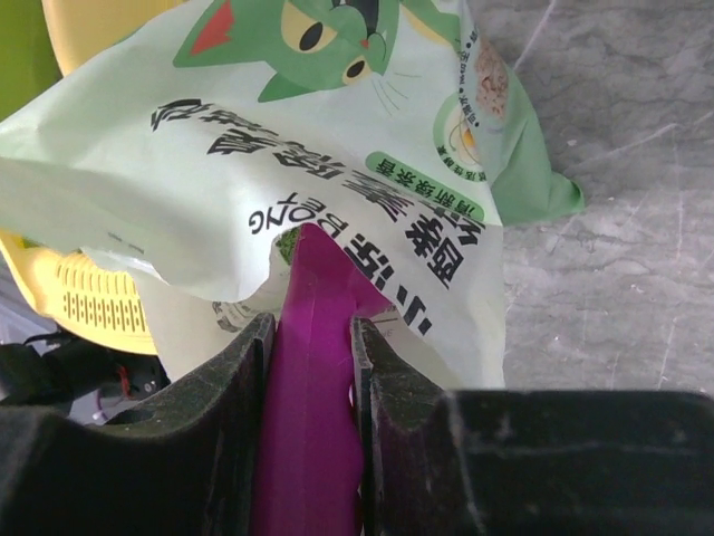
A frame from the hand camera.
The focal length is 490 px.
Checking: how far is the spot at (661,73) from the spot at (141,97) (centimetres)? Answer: 24.6
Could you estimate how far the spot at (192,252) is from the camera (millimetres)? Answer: 147
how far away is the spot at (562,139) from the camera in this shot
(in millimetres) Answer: 271
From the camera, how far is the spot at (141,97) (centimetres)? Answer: 20.0
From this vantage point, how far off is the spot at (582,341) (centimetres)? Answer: 29.5
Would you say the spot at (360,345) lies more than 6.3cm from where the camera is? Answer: yes
